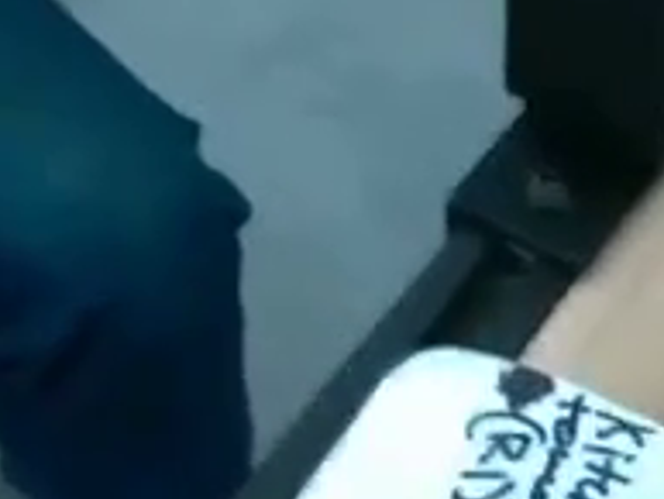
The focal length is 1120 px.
Input: Depth estimate for pixel (645,190), please. Answer in cm.
Output: 17 cm
Input: Work out which of pixel (1,218) and pixel (514,376) is closer to the camera.
Output: pixel (514,376)
Input: Distance of pixel (586,483) from the lens, in cm?
Output: 14 cm
Input: Given pixel (170,473) and pixel (314,177), return the one closer to the camera.
Output: pixel (170,473)
Input: depth from camera for pixel (418,239)
Answer in cm.
Output: 125 cm
Input: Please give distance of pixel (1,218) from pixel (586,483). Answer in cm.
Output: 44 cm
